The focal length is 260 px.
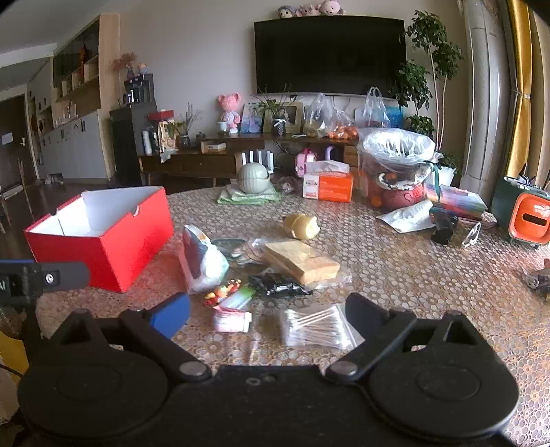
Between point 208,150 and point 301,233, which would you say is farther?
point 208,150

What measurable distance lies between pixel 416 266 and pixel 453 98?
63.93 inches

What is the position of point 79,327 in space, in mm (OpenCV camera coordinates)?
(-69, 33, 69)

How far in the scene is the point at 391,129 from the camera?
0.528 metres

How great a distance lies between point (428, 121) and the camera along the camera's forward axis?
1393 mm

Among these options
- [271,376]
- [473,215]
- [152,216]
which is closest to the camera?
[271,376]

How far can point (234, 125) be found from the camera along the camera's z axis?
6.722 feet

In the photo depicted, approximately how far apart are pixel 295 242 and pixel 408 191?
0.341 metres

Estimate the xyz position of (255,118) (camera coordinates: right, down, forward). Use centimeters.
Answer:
(-12.2, -98.4, 200.6)

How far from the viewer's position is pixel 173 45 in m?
1.908

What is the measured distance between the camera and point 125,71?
2.126 m

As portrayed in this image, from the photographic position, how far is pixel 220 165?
200.9 cm

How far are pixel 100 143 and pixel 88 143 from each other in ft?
0.988

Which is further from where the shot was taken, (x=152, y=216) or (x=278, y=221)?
(x=278, y=221)

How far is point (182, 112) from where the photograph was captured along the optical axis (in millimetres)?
2260

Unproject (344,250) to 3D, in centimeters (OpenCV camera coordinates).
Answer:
(13.4, 2.8, 44.9)

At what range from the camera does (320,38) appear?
1454mm

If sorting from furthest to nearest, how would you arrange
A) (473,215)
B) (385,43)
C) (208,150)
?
(208,150) > (385,43) > (473,215)

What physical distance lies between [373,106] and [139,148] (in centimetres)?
217.8

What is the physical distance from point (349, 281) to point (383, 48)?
1814 mm

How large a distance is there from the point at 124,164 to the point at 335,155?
218.1cm

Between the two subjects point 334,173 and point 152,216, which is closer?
point 152,216

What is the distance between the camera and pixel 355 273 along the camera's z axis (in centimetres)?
39.0
